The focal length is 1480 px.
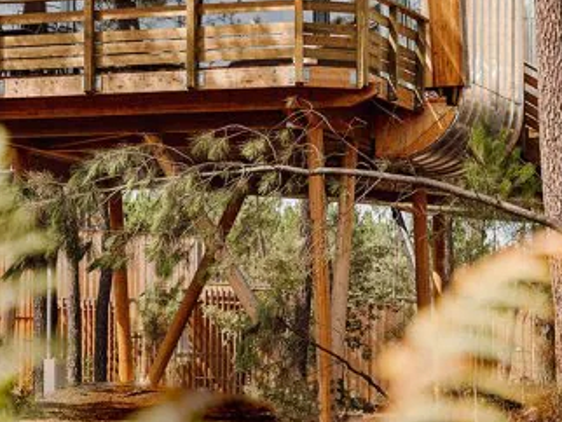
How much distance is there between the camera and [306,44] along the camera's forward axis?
1348cm

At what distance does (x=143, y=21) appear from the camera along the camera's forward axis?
15.0 meters

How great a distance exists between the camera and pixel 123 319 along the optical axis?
16.5 metres

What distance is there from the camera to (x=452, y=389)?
1.25 metres

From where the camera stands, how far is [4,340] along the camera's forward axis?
5.09 feet

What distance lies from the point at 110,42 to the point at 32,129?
1.43 meters

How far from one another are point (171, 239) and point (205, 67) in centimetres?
433

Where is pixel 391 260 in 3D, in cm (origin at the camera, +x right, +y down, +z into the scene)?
(146, 65, 1967)

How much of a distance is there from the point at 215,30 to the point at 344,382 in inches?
163

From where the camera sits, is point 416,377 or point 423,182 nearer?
point 416,377

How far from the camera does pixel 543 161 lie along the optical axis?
12.6 metres

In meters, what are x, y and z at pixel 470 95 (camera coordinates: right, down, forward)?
(1.94, -1.19, 15.21)

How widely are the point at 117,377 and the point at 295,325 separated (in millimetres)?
3865

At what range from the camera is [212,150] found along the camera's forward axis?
997 cm

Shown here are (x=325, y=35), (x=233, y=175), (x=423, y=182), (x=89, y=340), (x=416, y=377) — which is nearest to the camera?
(x=416, y=377)

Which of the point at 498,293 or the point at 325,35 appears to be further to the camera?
the point at 325,35

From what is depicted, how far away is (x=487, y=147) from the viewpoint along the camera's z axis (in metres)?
14.0

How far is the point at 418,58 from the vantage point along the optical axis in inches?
583

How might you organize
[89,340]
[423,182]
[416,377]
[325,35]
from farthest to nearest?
1. [89,340]
2. [325,35]
3. [423,182]
4. [416,377]

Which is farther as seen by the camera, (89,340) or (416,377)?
(89,340)

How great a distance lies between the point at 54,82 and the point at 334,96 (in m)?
2.59

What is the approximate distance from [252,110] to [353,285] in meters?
6.13

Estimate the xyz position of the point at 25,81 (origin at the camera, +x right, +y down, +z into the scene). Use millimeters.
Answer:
(-2377, -1208, 13719)
